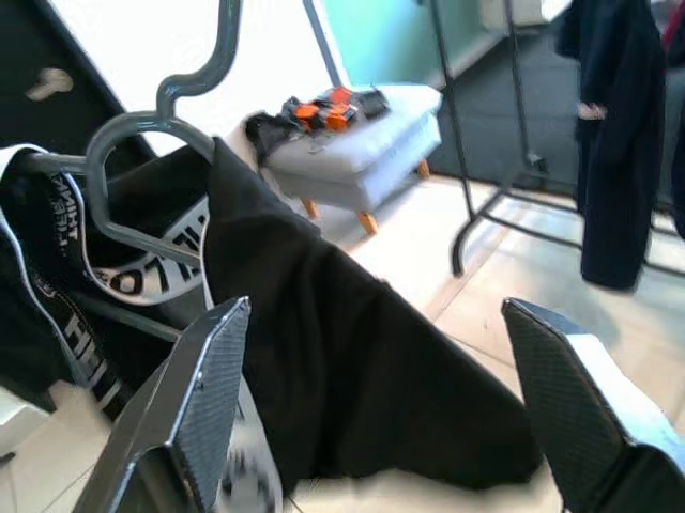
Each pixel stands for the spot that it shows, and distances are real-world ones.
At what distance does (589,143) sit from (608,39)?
18.5 cm

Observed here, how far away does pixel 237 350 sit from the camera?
3.88 inches

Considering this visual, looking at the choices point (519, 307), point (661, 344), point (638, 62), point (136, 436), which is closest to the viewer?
point (136, 436)

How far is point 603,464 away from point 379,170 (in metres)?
1.29

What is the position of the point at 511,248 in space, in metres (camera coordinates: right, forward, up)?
(0.487, 1.233, 0.007)

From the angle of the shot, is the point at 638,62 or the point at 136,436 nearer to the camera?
the point at 136,436

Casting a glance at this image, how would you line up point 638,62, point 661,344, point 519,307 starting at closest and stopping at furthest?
point 519,307 → point 638,62 → point 661,344

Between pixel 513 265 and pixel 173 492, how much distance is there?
1220 millimetres

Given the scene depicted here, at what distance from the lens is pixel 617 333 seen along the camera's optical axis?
3.163 feet

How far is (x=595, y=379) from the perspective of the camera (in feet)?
0.24

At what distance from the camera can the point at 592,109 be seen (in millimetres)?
746

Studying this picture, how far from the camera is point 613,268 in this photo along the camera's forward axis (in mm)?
867

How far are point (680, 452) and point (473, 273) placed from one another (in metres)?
1.19

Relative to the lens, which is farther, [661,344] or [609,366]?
[661,344]

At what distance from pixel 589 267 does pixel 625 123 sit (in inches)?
12.46

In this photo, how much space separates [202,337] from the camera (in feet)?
0.28

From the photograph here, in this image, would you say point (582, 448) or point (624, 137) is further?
point (624, 137)

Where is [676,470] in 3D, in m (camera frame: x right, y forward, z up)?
(0.048, 0.061, -0.032)

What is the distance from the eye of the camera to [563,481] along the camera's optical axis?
8.0 cm

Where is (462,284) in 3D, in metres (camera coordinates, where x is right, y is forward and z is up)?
(0.336, 1.191, -0.094)

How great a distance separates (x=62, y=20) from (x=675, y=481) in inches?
57.24

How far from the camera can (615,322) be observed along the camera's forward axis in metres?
0.98

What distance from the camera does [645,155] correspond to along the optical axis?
71.3 centimetres
